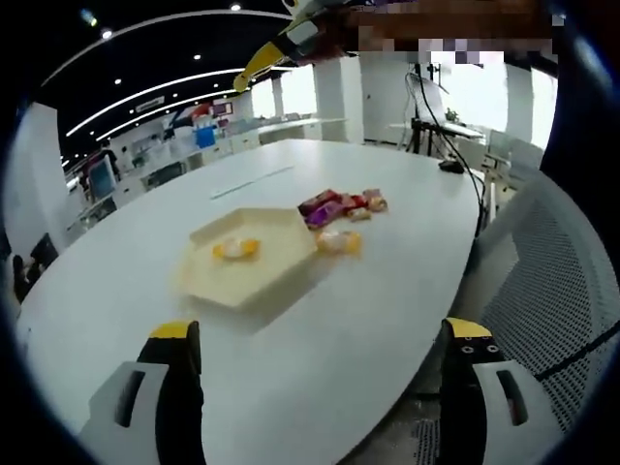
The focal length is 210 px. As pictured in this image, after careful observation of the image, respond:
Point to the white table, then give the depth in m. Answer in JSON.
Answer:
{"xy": [368, 319], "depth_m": 0.196}

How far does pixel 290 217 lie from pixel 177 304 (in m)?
0.223

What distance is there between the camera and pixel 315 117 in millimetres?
4346

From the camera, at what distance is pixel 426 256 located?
26.5 centimetres

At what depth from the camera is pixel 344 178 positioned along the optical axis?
1.762ft

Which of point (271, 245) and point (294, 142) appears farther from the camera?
point (294, 142)

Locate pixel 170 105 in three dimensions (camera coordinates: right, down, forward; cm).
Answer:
(-457.8, -405.5, 410.5)

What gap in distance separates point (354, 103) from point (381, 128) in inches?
39.81

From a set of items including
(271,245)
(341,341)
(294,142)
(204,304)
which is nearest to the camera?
(341,341)

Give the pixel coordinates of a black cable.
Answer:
(438, 131)

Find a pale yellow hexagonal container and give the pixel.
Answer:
(255,281)

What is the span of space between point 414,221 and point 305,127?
9.952ft

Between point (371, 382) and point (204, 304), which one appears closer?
point (371, 382)

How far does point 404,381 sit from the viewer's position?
0.441 ft

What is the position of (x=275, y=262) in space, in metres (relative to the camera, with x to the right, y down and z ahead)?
(-0.059, 0.036, 0.275)

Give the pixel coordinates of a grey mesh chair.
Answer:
(567, 281)

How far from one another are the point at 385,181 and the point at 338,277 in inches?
13.99

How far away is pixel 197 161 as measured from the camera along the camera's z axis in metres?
2.140

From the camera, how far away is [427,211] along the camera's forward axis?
1.204ft

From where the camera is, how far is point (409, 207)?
38.1 cm

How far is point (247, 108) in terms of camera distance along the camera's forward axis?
5.205 meters
